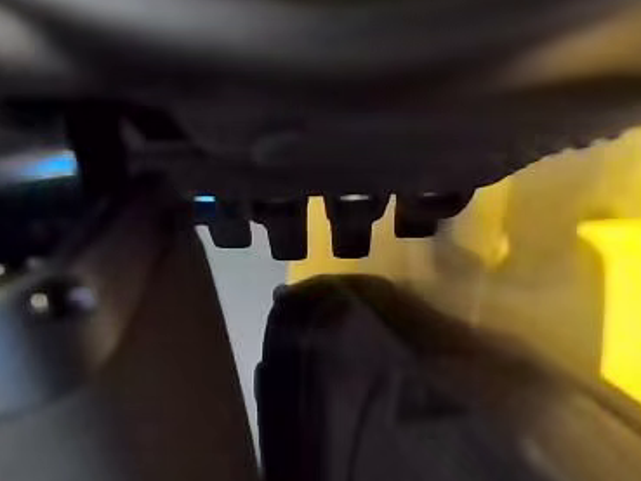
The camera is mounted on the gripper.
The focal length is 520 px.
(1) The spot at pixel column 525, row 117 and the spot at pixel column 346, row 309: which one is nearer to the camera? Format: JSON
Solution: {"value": "spot at pixel column 525, row 117"}
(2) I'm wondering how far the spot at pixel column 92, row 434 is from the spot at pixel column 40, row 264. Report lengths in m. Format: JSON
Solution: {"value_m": 0.016}
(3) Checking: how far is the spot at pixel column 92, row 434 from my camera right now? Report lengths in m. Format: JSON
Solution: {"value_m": 0.045}
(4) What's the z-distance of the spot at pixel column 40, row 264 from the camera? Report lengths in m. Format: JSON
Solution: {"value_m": 0.042}
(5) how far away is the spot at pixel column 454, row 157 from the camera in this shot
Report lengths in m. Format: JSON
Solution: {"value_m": 0.075}
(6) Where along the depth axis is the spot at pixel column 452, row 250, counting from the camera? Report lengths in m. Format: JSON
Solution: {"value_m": 0.186}
